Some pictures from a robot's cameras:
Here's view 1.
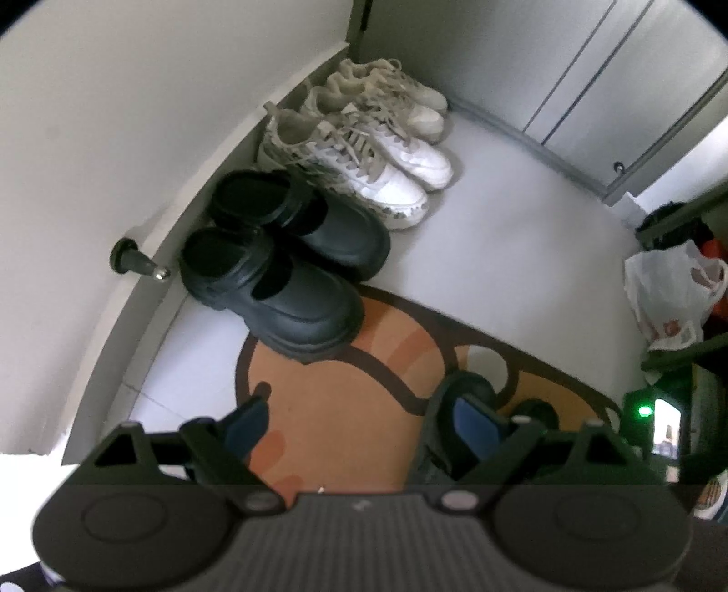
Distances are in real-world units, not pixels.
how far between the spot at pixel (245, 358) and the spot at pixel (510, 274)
436 mm.
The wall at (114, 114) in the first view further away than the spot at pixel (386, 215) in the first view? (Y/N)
N.
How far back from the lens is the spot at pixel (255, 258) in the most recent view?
335 mm.
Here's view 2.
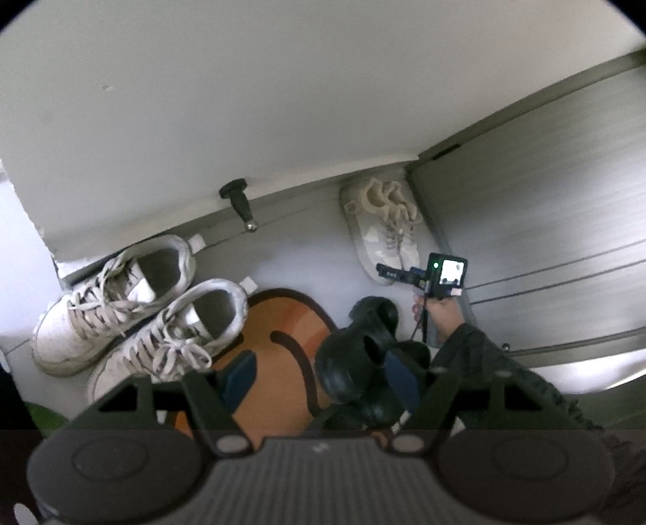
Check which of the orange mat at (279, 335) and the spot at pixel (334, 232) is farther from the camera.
The spot at pixel (334, 232).
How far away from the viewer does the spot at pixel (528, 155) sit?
788 mm.
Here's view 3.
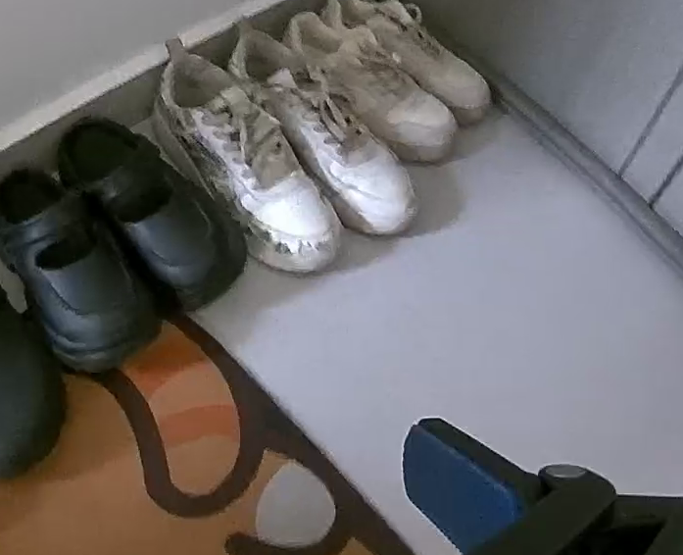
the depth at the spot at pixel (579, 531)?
80 mm.
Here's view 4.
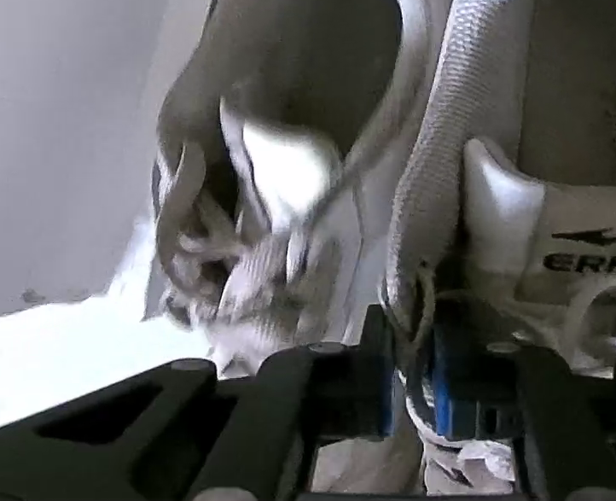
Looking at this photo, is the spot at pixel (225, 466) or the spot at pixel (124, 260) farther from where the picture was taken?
The spot at pixel (124, 260).
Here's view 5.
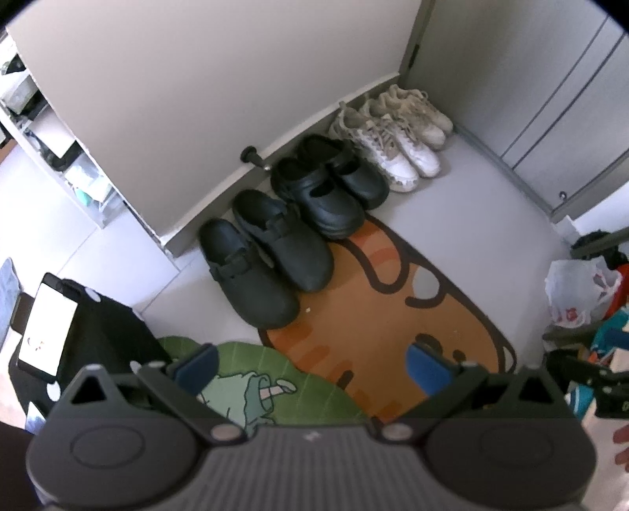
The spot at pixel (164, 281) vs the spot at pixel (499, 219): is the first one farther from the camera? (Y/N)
N.
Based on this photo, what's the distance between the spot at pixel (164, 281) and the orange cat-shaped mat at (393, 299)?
508 mm.
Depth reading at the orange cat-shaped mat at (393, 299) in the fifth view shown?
626 mm.
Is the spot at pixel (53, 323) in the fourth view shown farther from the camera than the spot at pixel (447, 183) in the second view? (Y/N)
N.
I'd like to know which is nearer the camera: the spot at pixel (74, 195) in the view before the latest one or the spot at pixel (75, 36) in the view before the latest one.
The spot at pixel (75, 36) in the view before the latest one.
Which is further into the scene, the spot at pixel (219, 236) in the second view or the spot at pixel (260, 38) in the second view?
The spot at pixel (219, 236) in the second view.
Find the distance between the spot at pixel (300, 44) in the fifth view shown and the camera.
417 mm.
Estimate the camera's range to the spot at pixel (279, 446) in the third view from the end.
664 mm.
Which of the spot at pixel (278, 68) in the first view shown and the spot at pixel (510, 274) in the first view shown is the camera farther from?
The spot at pixel (510, 274) in the first view shown.
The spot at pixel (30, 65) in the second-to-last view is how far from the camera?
184 mm.
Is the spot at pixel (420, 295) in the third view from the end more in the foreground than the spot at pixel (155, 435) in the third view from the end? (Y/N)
N.
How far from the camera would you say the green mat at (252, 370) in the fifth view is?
554 mm.
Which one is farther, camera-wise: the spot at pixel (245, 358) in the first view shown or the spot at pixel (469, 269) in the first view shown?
The spot at pixel (469, 269) in the first view shown.
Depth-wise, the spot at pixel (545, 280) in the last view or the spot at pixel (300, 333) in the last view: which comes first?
The spot at pixel (300, 333) in the last view.
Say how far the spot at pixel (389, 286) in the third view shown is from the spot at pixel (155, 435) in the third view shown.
291 mm.
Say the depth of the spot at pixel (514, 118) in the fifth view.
627 mm.
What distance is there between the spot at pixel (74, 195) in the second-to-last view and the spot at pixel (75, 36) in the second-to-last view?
58 mm.
